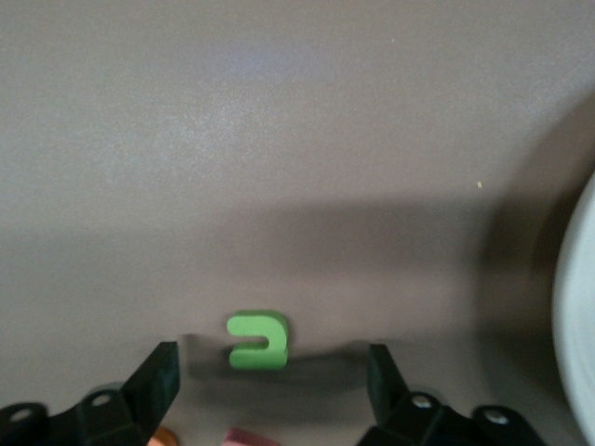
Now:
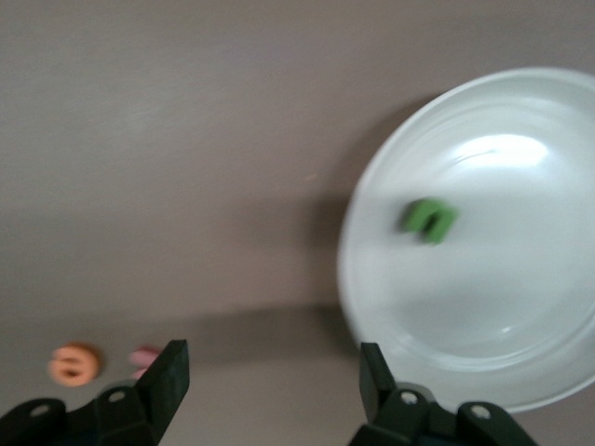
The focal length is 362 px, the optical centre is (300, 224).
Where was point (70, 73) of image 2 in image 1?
[142, 56]
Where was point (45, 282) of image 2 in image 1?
[107, 341]
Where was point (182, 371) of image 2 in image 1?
on the gripper
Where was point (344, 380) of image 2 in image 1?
out of view
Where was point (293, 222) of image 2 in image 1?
[455, 251]
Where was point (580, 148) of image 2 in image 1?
out of view
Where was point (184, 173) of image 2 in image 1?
[296, 186]
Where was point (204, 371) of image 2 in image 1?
out of view
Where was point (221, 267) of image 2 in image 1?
[347, 320]
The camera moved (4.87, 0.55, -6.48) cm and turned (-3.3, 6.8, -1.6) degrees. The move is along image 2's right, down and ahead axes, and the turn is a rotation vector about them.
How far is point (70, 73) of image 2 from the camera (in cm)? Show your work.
In image 1: (142, 56)
Lens distortion: small
With the camera's turn undone = (142, 56) rotated by (3.3, -6.8, 1.6) degrees = (87, 13)
Shift in y = 13 - 73 = -60 px
Pixels from centre = 13 - 224 = -211 px
Depth = (focal length × move down - pixels from centre × move ahead) / shift = (362 × 0.55 - (-211) × (-6.48)) / (-60) = (199.1 - 1367.28) / (-60) = -1168.18 / (-60) = 19.5 cm
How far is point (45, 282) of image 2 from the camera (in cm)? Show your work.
In image 1: (107, 341)
Lens distortion: small
With the camera's turn undone = (107, 341) rotated by (3.3, -6.8, 1.6) degrees = (49, 320)
Shift in y = 320 - 282 = 38 px
Pixels from centre = 320 - 224 = 96 px
Depth = (focal length × move down - pixels from centre × move ahead) / shift = (362 × 0.55 - 96 × (-6.48)) / 38 = (199.1 - (-622.08)) / 38 = 821.18 / 38 = 21.6 cm
